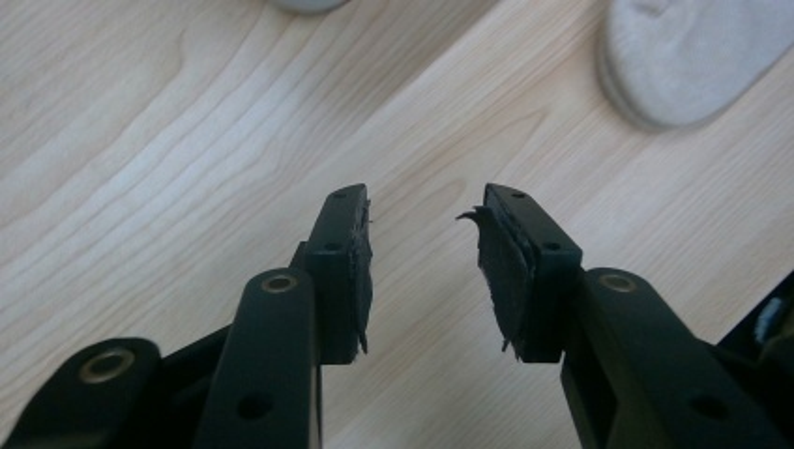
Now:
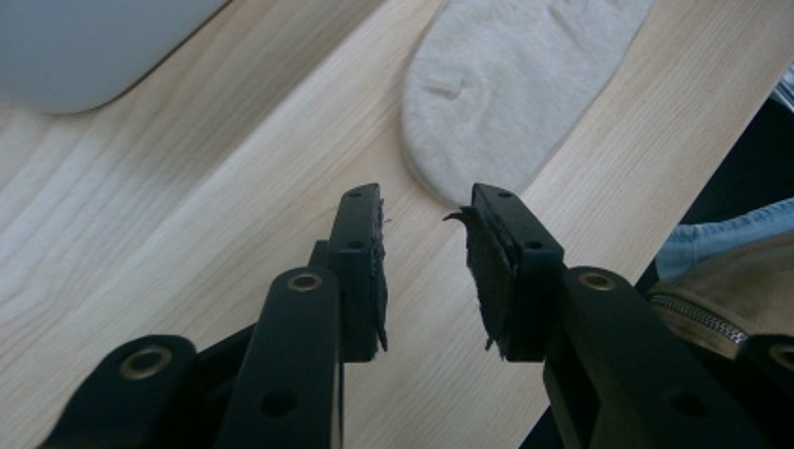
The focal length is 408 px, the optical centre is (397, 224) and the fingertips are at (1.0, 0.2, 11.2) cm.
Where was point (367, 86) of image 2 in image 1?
[569, 2]
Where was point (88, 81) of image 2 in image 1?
out of view
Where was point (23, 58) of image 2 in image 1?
out of view
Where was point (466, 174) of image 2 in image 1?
[664, 93]
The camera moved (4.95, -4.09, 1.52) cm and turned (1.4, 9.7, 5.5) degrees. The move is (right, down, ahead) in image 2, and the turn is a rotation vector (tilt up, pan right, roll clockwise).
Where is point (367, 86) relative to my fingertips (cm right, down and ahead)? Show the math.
Same point in image 1: (569, 2)
Lens distortion: small
Corrected for the turn = (569, 2) rotated by (-1.4, -9.7, -5.5) degrees = (471, 14)
Shift in x = 471 - 367 = 104 px
Pixels from centre = 471 - 397 = 74 px
Depth = (focal length * move right - pixels from centre * move ahead) / shift = (408 * 4.95 - 74 * 1.52) / 104 = (2019.6 - 112.48) / 104 = 1907.12 / 104 = 18.3 cm
Right of the camera = (x - centre x) * depth / focal length = (367 - 397) * 18.3 / 408 = -1.3 cm
Down from the camera = (y - centre y) * depth / focal length = (86 - 224) * 18.3 / 408 = -6.2 cm
From the fingertips = (right, down, depth) - fingertips = (-1.3, -6.2, 18.3) - (1.0, 0.2, 11.2) = (-2.3, -6.4, 7.1) cm
Is that point where the fingertips would close? no
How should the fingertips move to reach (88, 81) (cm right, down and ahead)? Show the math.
Same point in image 1: out of view, so can't triangulate
Depth by eye: about 15.1 cm
Right of the camera: about -11.6 cm
Down from the camera: about -5.4 cm
From the fingertips = (right, down, depth) - fingertips = (-11.6, -5.4, 15.1) - (1.0, 0.2, 11.2) = (-12.6, -5.6, 3.9) cm
Is that point where the fingertips would close? no
